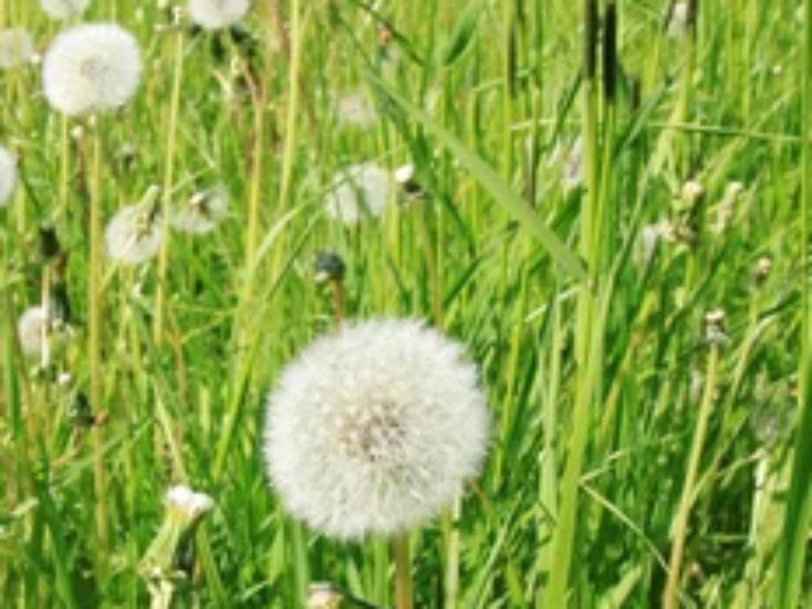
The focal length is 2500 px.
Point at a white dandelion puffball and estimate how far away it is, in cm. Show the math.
Position in the image: (376, 428)
Opposite edges: (281, 502), (467, 355)
Span in the image = √((467 - 281)² + (502 - 355)²) = 237 px
Actual span ≈ 5.0 cm
Distance = focal length · actual span / span in the image = 2500 · 5.0 / 237 = 52.7 cm
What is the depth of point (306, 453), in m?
0.536
